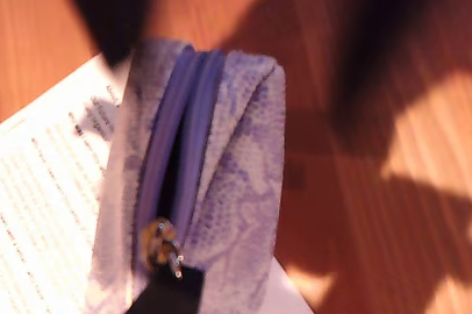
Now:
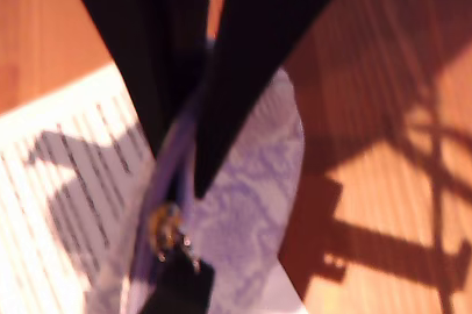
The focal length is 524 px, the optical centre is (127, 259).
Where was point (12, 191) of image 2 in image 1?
out of view
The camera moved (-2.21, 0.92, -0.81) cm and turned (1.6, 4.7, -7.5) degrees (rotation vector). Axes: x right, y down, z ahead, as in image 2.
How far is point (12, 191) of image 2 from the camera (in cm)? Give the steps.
Same point in image 1: out of view, so can't triangulate
Depth: about 24.0 cm
